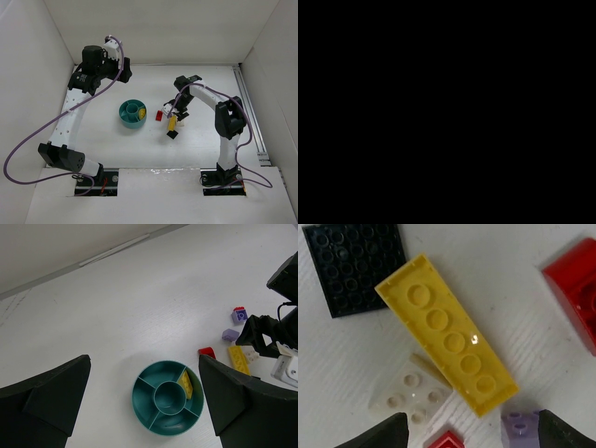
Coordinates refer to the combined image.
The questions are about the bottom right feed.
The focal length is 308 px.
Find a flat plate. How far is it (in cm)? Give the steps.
Location: (350, 261)
Edges: (317, 272), (405, 255)
Size in the image = sqrt((405 - 317)^2 + (272 - 255)^2) = 90 px
Actual size ≈ 4.8 cm
Depth = focal length * actual size / size in the image = 308 * 4.8 / 90 = 16.4 cm
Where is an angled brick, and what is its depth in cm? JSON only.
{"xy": [407, 397], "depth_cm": 17.4}
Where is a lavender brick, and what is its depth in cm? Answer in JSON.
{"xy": [520, 436], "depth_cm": 17.8}
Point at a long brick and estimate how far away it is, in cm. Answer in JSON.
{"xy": [450, 343], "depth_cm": 17.5}
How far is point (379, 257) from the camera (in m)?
0.164
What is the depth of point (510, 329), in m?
0.188
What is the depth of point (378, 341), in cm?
18.2
